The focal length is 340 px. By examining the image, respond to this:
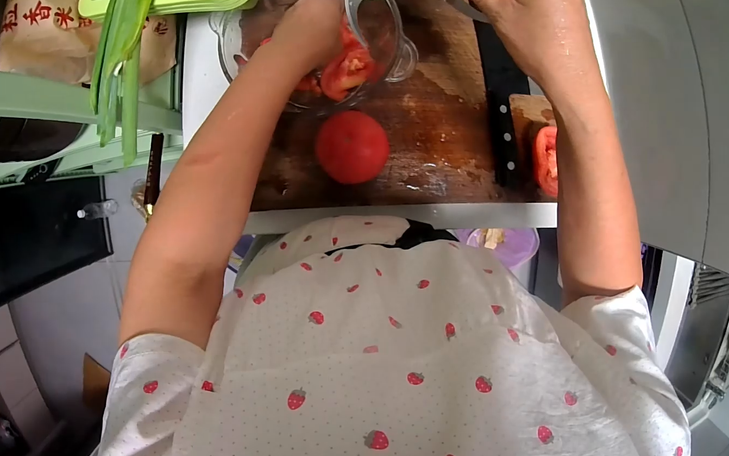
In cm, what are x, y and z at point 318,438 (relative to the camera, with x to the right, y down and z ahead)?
(-1.9, 9.2, 12.5)

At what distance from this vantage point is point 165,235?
0.193m

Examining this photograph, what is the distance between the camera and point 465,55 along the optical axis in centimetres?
38.5

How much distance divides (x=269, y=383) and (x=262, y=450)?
0.118 ft

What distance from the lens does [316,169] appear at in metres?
0.411

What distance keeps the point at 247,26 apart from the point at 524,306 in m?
0.451

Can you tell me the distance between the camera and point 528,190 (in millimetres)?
417

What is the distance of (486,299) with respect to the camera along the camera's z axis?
0.672ft

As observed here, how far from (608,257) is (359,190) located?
293 mm

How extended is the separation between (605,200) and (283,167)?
1.160 ft

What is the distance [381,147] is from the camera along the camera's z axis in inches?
14.15

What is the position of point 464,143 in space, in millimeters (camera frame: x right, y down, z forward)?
(128, -108, 406)

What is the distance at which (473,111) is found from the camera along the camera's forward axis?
398mm

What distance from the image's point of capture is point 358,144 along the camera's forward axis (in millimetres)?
350

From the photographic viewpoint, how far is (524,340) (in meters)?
0.176

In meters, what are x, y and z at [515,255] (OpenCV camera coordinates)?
(0.618, 0.106, 1.275)

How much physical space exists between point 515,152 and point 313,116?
0.263m

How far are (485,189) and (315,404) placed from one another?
0.355 metres
